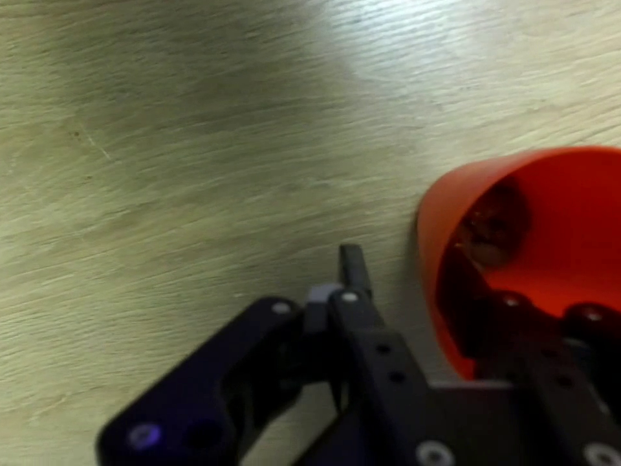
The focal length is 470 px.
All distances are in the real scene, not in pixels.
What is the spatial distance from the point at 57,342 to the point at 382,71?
256mm

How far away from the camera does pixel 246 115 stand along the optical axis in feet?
0.863

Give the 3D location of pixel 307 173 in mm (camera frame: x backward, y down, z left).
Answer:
(-266, -34, 2)

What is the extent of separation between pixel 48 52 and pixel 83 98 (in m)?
0.031

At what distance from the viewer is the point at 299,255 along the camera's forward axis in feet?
0.905

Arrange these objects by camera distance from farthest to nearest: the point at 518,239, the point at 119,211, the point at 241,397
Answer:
the point at 119,211 → the point at 518,239 → the point at 241,397

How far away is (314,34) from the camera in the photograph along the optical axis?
0.830ft

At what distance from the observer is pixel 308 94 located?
258 millimetres

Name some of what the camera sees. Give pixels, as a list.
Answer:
- cup (619,239)

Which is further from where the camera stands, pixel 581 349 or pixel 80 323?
pixel 80 323

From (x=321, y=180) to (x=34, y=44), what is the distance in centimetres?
17.8

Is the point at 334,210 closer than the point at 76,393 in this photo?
Yes

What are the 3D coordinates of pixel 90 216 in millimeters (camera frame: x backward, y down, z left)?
(-281, -10, 131)

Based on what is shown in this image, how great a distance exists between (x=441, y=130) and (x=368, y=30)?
6.6 centimetres

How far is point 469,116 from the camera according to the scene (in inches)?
10.02

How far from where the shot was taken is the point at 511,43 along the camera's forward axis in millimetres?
246

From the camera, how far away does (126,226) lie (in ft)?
0.920

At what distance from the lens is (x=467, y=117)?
0.255 meters
